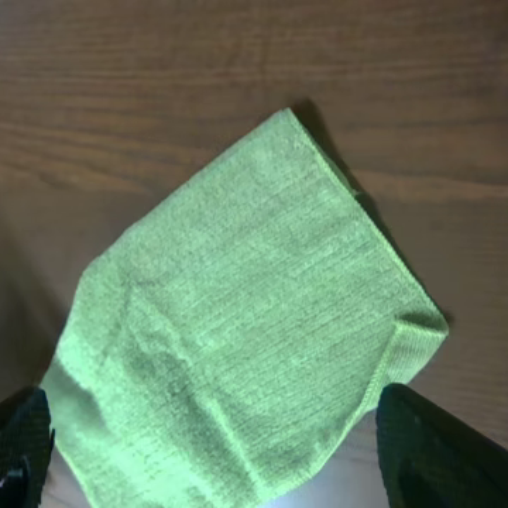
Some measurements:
> Compute the distance along the gripper's forward axis from the finger tips to the green cloth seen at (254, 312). Tell me briefly.
That'd be 0.196 m.
> What lateral offset separates the green cloth from the gripper's fingertips? Tell me briefly.
0.031 m to the right, more or less.
